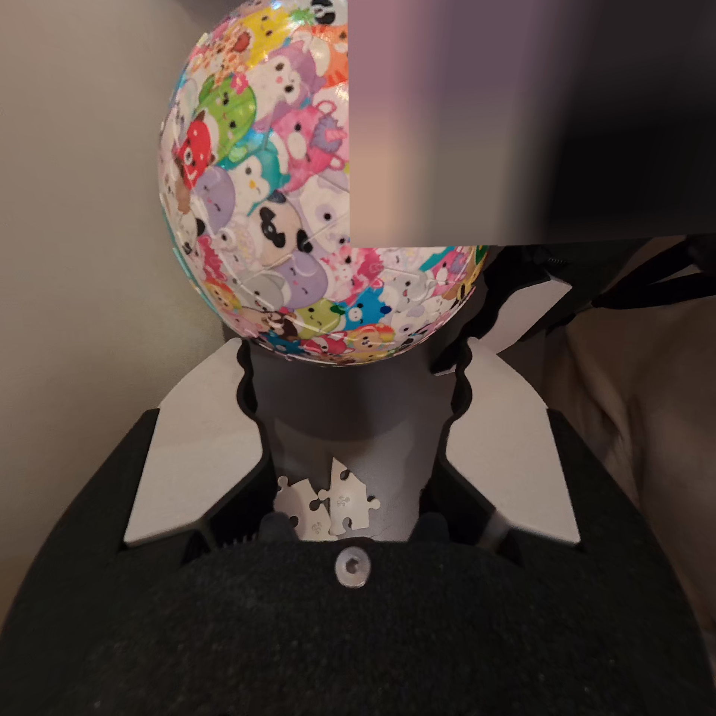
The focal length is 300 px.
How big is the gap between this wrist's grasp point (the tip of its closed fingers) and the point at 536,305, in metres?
0.093

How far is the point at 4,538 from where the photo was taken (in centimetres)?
12.5

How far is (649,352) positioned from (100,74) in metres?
0.424

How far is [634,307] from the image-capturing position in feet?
0.769

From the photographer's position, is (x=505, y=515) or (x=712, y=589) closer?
(x=505, y=515)

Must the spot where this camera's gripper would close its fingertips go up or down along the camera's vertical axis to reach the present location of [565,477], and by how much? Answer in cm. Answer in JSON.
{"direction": "down", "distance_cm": 3.6}

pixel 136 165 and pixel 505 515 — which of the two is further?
pixel 136 165

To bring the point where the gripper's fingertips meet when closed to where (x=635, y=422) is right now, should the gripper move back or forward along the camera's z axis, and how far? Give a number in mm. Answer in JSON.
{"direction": "forward", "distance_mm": 87}

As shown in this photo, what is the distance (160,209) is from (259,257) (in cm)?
14.6

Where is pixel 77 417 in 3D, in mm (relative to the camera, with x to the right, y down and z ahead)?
(-132, 28, 142)

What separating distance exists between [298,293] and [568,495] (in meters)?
0.079

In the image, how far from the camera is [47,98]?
170 mm

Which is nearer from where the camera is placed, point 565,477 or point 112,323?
point 565,477

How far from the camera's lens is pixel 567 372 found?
0.285 meters

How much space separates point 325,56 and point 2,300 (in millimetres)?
183

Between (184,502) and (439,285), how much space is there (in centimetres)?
8.5

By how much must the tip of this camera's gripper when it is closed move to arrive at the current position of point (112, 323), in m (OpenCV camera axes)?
(-0.125, -0.008, 0.012)

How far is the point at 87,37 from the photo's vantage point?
18.5cm

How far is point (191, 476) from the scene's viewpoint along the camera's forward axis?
0.067 m

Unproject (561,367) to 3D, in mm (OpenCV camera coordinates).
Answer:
(193, 9, 285)

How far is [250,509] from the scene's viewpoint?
2.71 inches

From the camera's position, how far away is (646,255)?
0.235m

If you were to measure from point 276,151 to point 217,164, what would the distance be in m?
0.016

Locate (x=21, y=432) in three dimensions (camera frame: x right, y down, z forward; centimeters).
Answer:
(-15.0, 3.3, 13.4)

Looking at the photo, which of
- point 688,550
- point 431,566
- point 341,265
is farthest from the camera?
point 688,550

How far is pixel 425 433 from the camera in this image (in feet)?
0.650

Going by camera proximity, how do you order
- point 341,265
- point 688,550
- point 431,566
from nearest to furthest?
1. point 431,566
2. point 341,265
3. point 688,550
